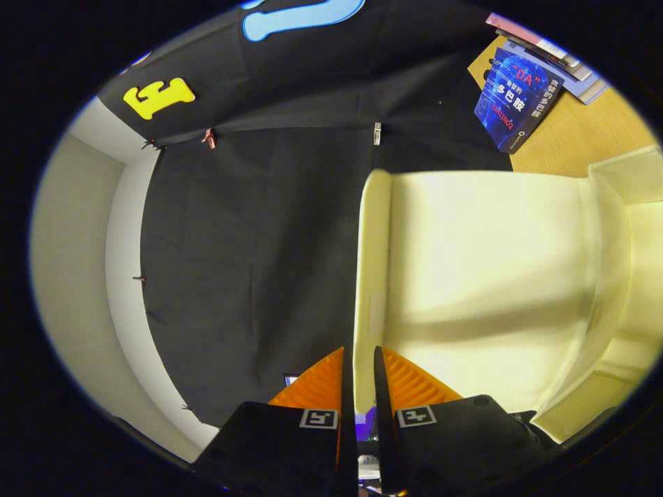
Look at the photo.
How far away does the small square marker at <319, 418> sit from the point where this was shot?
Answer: roughly 2.2 inches
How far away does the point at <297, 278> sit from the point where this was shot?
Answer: roughly 31.7 inches
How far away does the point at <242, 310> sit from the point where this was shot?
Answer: roughly 32.2 inches
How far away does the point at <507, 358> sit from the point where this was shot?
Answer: roughly 4.5 inches
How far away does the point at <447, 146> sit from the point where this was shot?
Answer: roughly 29.0 inches
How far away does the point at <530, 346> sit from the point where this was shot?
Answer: roughly 4.1 inches
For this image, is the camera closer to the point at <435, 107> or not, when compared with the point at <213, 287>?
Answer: yes
